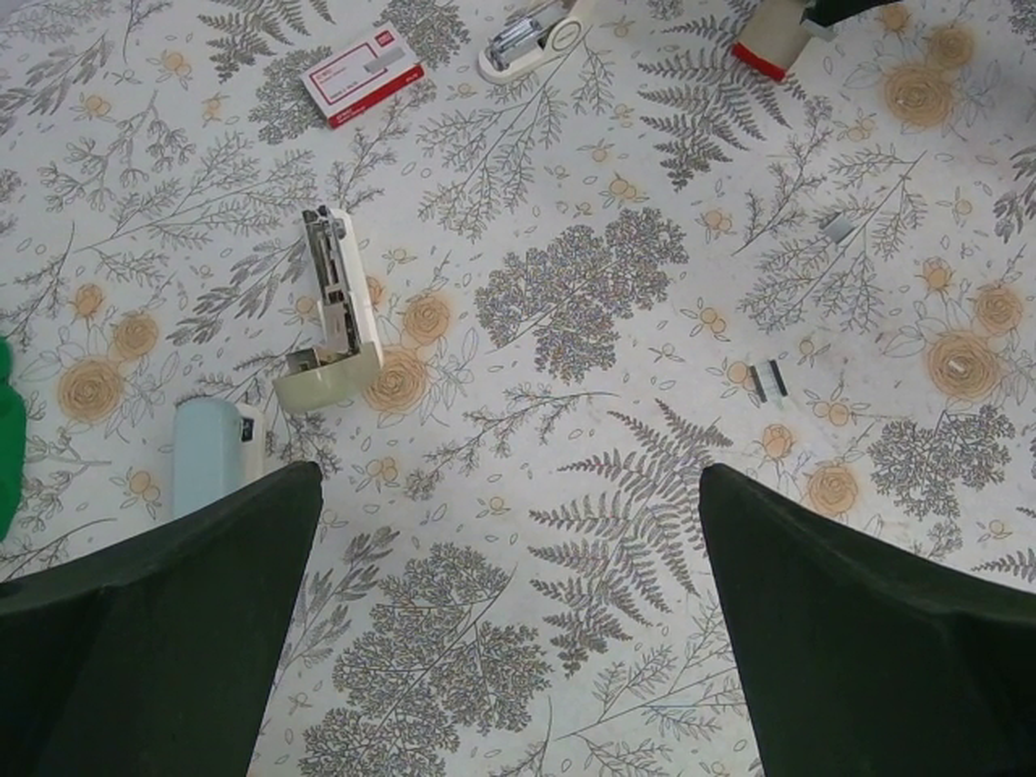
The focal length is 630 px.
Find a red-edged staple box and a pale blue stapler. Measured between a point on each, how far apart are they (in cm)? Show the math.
Red-edged staple box: at (358, 76), depth ≈ 38.7 cm
Pale blue stapler: at (217, 436), depth ≈ 31.3 cm
Gap across the image ≈ 22.4 cm
Depth gap = 38.7 − 31.3 = 7.4 cm
Total distance = √(gap across the image² + depth gap²) = √(22.4² + 7.4²) = 23.6 cm
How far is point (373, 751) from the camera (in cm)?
33.1
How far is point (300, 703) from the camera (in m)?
0.336
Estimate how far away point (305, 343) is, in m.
0.371
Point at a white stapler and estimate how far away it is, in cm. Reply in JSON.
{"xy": [329, 373], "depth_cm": 25.3}
